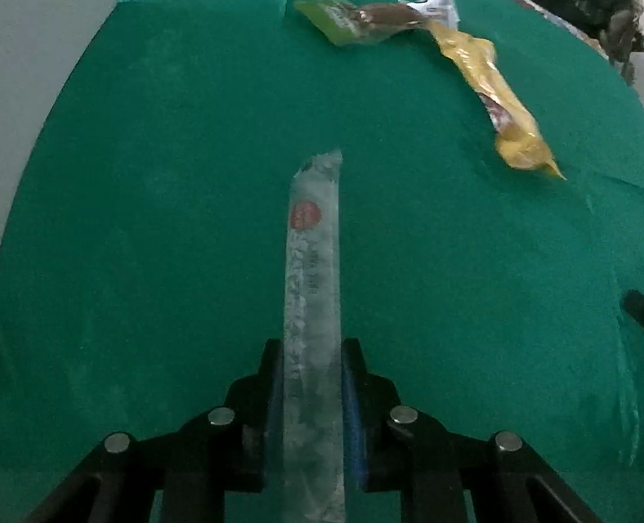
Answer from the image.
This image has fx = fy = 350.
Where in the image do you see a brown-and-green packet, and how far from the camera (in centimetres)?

(362, 19), 20.8 cm

